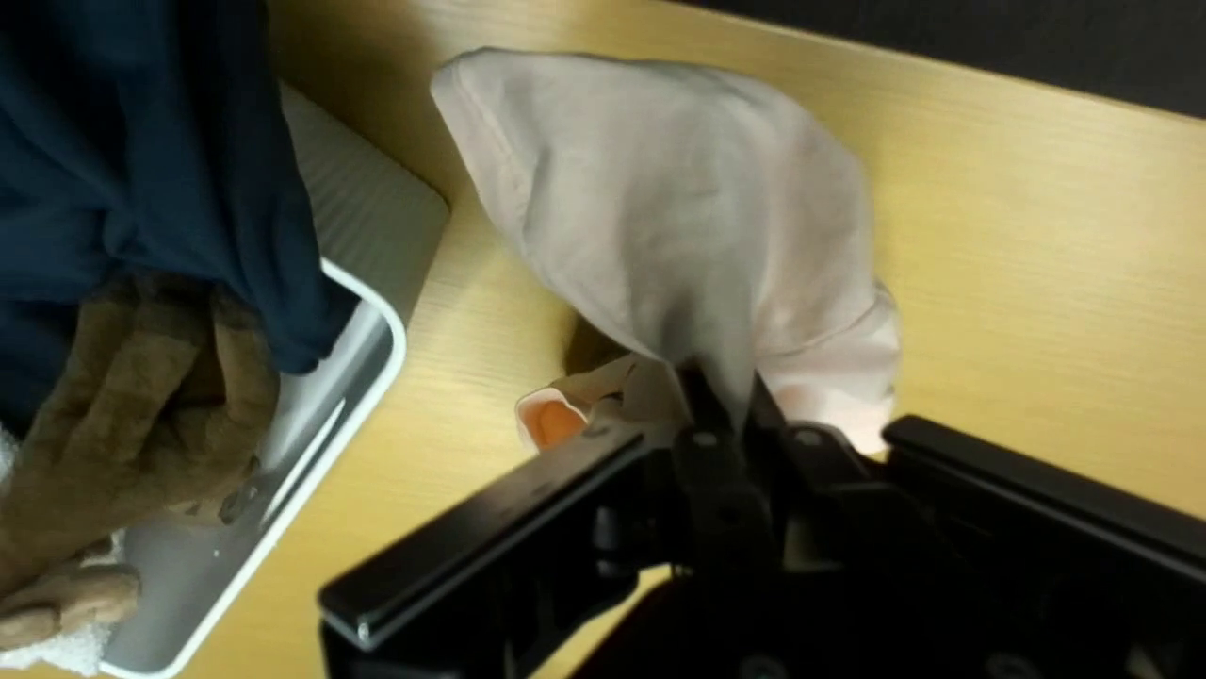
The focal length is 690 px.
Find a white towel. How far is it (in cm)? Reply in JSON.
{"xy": [672, 190], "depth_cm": 18.0}
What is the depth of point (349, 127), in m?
0.393
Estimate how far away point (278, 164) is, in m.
0.256
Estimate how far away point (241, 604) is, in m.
0.575
